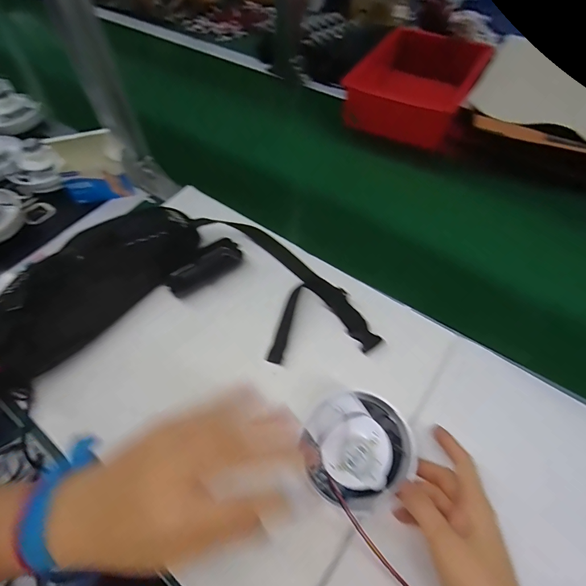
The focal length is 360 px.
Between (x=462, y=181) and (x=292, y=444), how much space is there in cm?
71.8

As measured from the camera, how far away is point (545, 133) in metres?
0.594

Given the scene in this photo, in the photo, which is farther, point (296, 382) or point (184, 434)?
point (296, 382)

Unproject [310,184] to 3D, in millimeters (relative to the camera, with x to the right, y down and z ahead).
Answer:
(51, -319, 1044)

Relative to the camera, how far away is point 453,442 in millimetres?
342

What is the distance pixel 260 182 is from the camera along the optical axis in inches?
42.11

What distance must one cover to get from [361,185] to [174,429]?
2.236 ft

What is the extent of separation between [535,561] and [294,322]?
0.397 meters

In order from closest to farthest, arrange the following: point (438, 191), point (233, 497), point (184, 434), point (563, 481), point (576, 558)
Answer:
1. point (233, 497)
2. point (184, 434)
3. point (576, 558)
4. point (563, 481)
5. point (438, 191)

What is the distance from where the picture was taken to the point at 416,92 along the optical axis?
2.194ft

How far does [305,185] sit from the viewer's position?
3.479 ft

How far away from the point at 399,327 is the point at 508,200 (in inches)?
19.27

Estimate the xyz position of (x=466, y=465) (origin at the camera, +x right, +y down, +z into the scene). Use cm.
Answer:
(15.3, 15.2, 31.4)

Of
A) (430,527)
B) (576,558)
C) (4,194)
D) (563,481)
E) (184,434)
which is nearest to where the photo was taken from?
(184,434)

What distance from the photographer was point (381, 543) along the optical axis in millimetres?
331

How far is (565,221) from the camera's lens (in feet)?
2.377

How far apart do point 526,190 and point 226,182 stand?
743 millimetres

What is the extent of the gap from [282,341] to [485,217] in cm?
58.1

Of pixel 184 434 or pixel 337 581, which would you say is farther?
pixel 337 581

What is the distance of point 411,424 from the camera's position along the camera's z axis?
39.0 centimetres

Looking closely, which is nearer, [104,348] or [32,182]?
[104,348]

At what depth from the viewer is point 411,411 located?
0.402 meters

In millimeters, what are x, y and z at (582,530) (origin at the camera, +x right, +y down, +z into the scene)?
(330, 270, 406)
